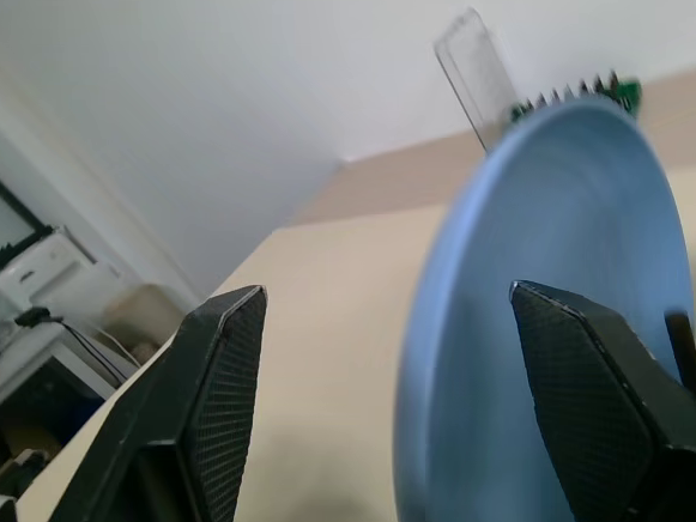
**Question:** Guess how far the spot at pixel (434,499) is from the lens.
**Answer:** 89 mm

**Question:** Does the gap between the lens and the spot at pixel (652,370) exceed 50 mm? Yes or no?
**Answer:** yes

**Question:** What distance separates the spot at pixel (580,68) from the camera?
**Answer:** 573 mm

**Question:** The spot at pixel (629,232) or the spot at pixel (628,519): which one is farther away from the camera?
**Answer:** the spot at pixel (629,232)

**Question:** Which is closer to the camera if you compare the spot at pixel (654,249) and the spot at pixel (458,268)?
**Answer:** the spot at pixel (458,268)

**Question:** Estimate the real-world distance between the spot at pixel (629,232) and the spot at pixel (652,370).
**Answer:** 146 mm

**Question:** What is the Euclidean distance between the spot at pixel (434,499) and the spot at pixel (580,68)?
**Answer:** 617 mm

